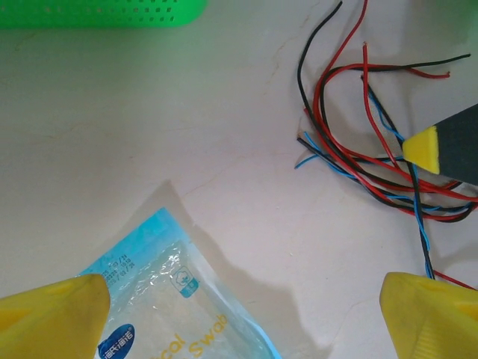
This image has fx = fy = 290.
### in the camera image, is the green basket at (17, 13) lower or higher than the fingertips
Higher.

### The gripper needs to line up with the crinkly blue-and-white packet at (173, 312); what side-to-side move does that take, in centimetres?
Left 4.3 cm.

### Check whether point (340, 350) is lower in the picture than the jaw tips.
Yes.

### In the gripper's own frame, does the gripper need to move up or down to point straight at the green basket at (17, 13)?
Up.

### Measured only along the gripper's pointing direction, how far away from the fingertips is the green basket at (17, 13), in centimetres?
12.7 cm.

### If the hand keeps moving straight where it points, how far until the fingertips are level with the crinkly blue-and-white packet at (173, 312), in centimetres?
5.9 cm.

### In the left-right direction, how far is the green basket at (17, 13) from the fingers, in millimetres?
Left 133 mm.

